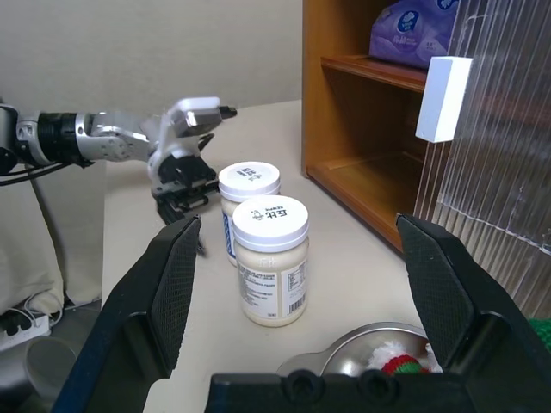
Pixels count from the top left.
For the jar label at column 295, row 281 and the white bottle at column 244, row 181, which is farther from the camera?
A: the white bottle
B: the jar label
A: the white bottle
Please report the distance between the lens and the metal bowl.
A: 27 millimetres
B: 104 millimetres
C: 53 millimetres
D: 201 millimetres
D: 201 millimetres
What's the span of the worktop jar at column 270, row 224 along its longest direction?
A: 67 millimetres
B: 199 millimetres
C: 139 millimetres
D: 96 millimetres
D: 96 millimetres
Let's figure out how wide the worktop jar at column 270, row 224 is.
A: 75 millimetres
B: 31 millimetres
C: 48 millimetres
C: 48 millimetres
